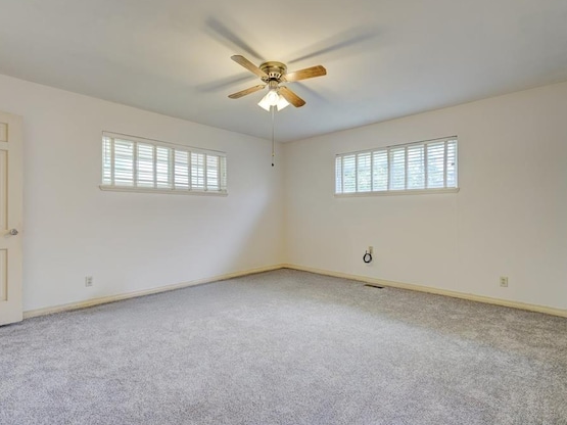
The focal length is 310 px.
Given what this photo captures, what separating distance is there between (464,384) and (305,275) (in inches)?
139

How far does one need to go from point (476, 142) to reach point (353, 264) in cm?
245

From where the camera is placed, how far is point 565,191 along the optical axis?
11.0 feet

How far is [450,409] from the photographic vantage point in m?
1.78

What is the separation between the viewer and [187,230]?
471 centimetres

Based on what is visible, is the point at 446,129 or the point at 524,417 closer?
the point at 524,417

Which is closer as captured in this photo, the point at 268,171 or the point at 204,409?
the point at 204,409

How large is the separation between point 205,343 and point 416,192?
11.2 feet

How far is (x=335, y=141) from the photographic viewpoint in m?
5.40

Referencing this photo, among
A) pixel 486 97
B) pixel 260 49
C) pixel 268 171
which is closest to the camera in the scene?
pixel 260 49

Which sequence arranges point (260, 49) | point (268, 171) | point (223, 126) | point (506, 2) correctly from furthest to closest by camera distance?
1. point (268, 171)
2. point (223, 126)
3. point (260, 49)
4. point (506, 2)

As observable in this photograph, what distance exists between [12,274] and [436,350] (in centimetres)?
396

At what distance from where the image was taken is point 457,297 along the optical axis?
4.06 meters

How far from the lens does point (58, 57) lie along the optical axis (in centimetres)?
278

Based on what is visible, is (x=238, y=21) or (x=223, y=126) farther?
(x=223, y=126)

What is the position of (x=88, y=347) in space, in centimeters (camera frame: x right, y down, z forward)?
(-159, 110, 255)

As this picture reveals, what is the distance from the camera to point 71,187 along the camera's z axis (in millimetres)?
3607

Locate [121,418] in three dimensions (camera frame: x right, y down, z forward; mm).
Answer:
(-869, 1100, 1681)

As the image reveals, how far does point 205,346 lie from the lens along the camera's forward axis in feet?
8.46

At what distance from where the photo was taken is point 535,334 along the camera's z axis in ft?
9.31

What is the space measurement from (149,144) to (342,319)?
336cm

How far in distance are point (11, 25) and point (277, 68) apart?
2.02 metres

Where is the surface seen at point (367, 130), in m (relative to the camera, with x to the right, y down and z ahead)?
(1.32, -1.30, 4.99)
